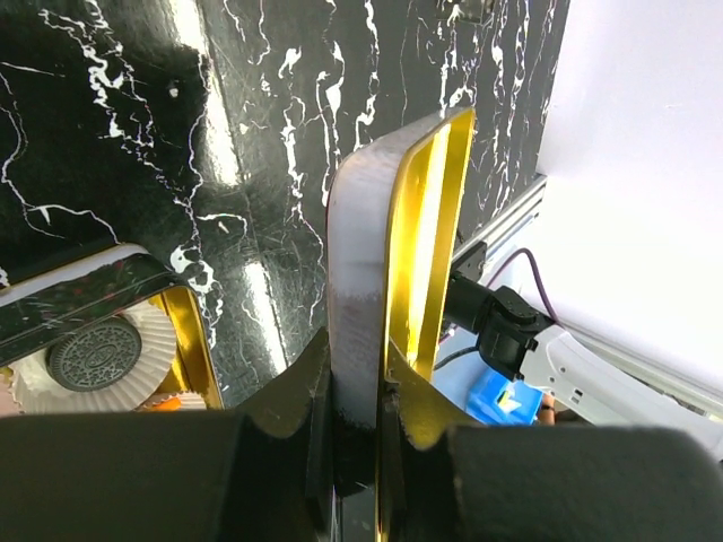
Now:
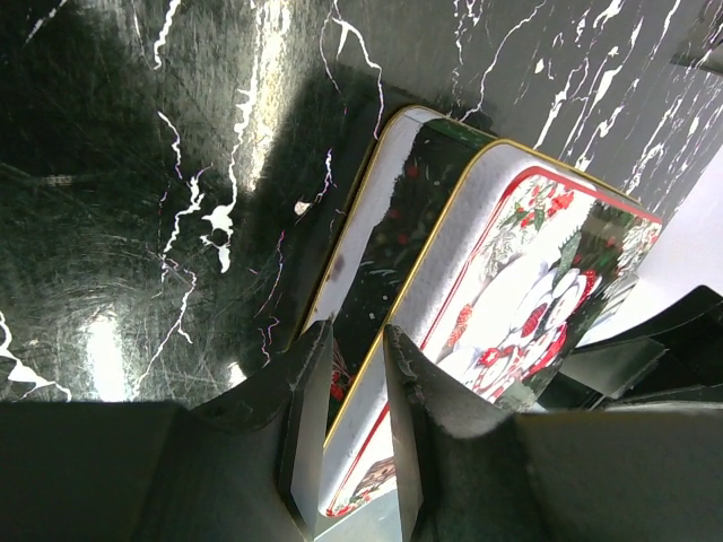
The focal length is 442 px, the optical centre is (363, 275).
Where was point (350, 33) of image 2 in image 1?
[51, 209]
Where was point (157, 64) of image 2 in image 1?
out of view
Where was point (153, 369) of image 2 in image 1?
hidden
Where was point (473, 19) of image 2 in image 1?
[149, 145]
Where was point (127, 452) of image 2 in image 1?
on the gripper
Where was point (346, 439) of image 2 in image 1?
hidden
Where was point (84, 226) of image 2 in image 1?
out of view
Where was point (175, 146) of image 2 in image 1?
out of view
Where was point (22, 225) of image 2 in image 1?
out of view
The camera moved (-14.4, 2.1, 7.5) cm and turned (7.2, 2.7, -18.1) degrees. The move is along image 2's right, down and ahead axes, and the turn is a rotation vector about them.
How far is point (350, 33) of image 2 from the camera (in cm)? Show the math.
Match in image 1: (51, 209)
Lens distortion: small
Corrected for the turn = (51, 209) rotated by (-7.2, -2.7, 18.1) degrees = (55, 166)
Disparity in x = 55 - 350 = -295 px
Pixels from centre = 55 - 363 = -308 px
Depth = (focal length * move right - pixels from centre * move ahead) / disparity = (442 * (-14.4) - (-308) * 7.5) / (-295) = (-6364.8 - (-2310)) / (-295) = -4054.8 / (-295) = 13.7 cm
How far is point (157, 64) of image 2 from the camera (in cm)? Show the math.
Match in image 1: out of view, so can't triangulate
Depth by eye ~ 10.5 cm
